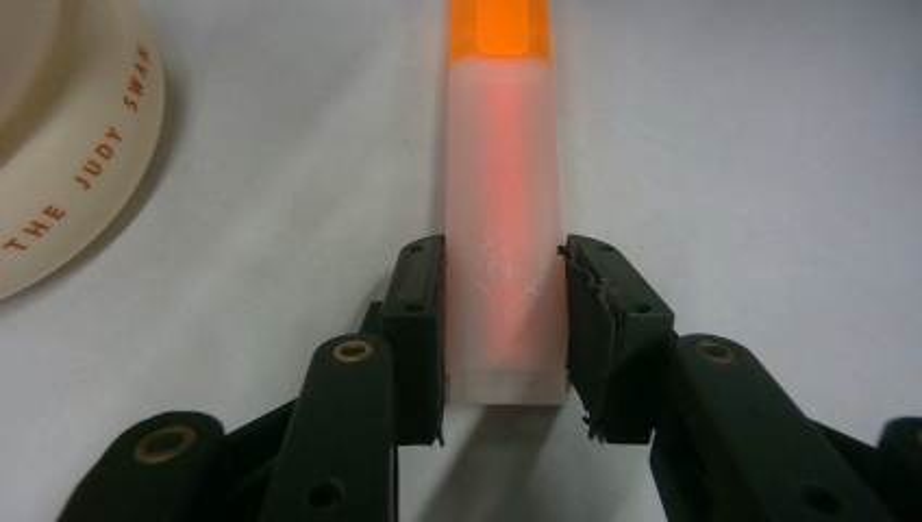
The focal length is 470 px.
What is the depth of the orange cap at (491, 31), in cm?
10.1
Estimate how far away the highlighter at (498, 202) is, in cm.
9.2
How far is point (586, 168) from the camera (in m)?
0.12
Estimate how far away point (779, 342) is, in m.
0.11
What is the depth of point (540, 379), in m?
0.08
